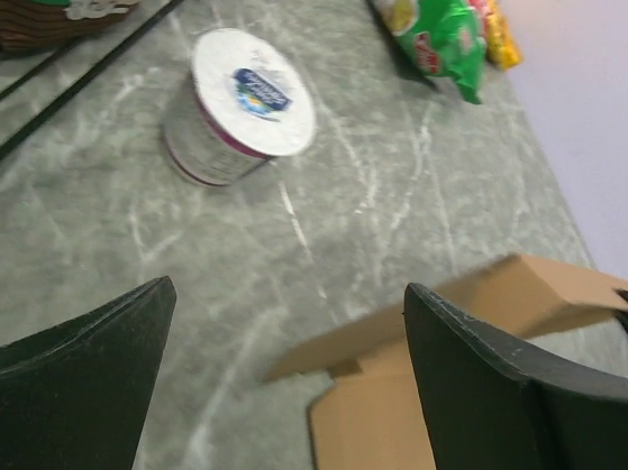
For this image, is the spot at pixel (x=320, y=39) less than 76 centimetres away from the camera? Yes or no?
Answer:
yes
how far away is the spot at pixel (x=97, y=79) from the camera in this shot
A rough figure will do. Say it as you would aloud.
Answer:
twenty-four centimetres
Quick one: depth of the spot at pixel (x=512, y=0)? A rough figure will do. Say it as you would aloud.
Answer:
seventy-seven centimetres
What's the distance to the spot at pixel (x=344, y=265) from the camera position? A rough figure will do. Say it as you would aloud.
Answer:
thirty-one centimetres
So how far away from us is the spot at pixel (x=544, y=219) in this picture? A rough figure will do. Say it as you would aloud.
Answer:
sixty-two centimetres
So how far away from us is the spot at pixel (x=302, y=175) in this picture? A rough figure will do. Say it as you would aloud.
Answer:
thirty-two centimetres
